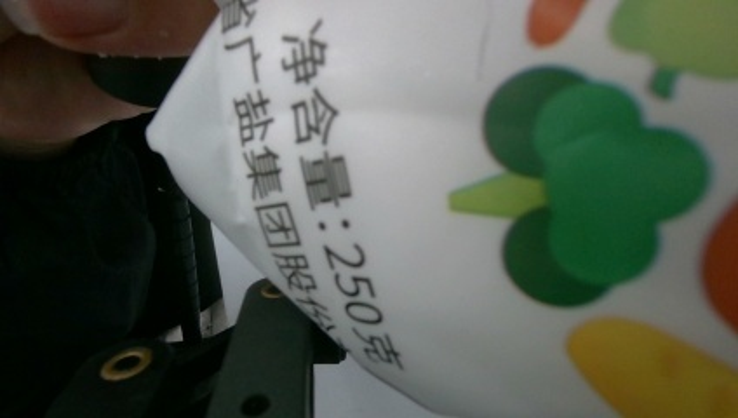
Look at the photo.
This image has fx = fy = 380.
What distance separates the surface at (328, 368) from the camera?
20.5 cm

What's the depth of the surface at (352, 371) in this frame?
19.5 cm

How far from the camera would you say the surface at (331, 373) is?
20.2 cm

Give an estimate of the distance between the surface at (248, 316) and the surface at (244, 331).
0.5 cm

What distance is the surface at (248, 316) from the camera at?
8.5 cm

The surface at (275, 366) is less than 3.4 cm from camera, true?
No

